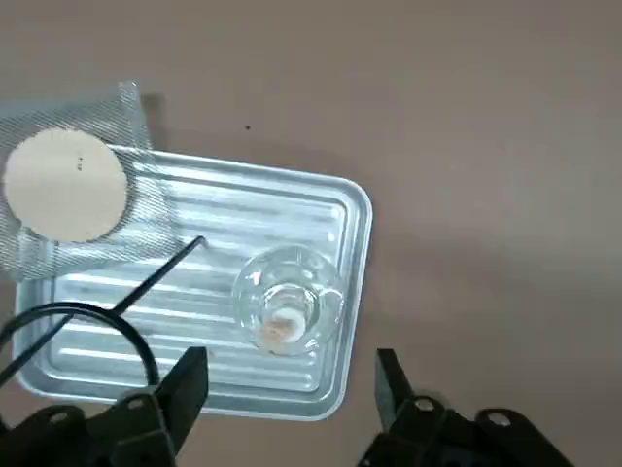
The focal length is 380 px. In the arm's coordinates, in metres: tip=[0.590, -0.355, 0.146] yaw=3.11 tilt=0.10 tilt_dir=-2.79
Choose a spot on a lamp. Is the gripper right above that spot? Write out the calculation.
Lamp: pixel (284, 306)
Going straight down, the gripper lands at: (290, 320)
Gap right in the image ≈ -0.003 m
Gap up in the image ≈ 0.005 m
Image right, in the arm's axes = (cos(yaw), sin(yaw)) = (cos(3.11), sin(3.11)) = (-1.000, 0.032)
Image up, in the arm's axes = (-sin(yaw), cos(yaw)) = (-0.032, -1.000)
Move = gap right × image right + gap up × image up = -0.003 × (-1.000, 0.032) + 0.005 × (-0.032, -1.000) = (0.003, -0.005) m
Target = tip + move = (0.590, -0.355) + (0.003, -0.005) = (0.593, -0.360) m
Distance to move = √(0.003² + (-0.005)²) = 0.006 m
Lined up (within 0.02 m)? 0.006 < 0.02, so yes
